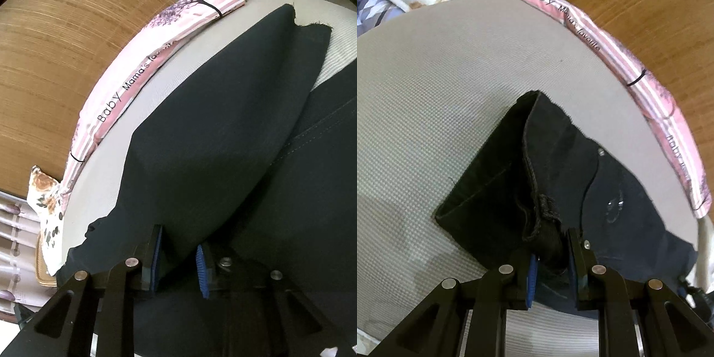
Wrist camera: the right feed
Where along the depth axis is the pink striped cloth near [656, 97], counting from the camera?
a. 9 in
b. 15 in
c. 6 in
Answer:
b.
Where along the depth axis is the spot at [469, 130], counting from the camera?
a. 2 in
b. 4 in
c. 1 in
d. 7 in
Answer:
d.
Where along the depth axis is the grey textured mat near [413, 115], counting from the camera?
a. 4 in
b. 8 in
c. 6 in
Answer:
c.
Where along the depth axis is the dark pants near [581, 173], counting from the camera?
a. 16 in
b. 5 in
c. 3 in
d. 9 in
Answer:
d.
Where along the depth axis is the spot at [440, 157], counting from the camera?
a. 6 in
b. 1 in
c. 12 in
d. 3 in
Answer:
a.
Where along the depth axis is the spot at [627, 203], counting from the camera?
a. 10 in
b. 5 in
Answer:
a.
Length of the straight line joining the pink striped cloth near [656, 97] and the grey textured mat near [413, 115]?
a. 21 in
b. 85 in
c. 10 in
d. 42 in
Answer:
a.
